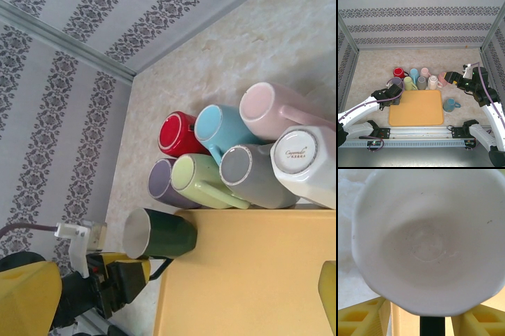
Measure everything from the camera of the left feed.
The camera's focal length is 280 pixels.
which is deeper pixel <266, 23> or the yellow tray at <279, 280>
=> Pixel <266, 23>.
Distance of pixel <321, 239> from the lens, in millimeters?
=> 318 millimeters.
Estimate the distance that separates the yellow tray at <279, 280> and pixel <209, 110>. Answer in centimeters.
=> 25.1 centimeters.
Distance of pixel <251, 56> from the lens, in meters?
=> 0.506 meters.
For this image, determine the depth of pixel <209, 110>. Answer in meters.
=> 0.397 meters.
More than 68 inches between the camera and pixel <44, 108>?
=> No.
